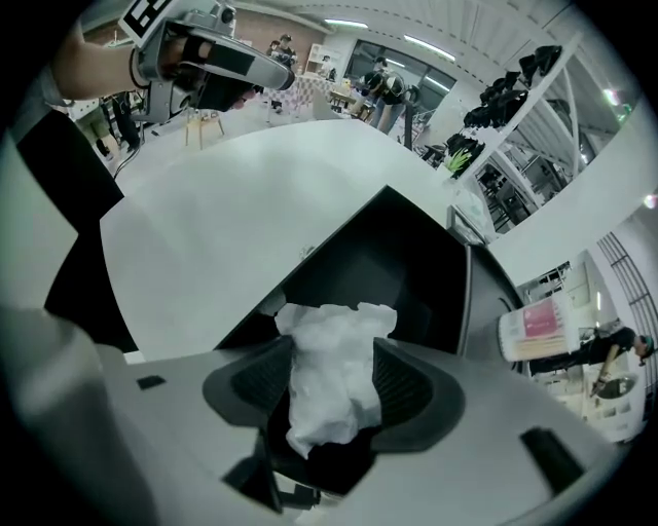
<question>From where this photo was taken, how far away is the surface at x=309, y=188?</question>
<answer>around 8.2in</answer>
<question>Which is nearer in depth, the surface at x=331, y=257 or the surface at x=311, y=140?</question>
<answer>the surface at x=331, y=257</answer>
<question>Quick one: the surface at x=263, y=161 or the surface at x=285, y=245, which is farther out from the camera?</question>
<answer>the surface at x=263, y=161</answer>
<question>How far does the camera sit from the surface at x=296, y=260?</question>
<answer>around 6.0in</answer>
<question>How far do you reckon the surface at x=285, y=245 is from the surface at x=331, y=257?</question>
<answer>around 2.0in</answer>
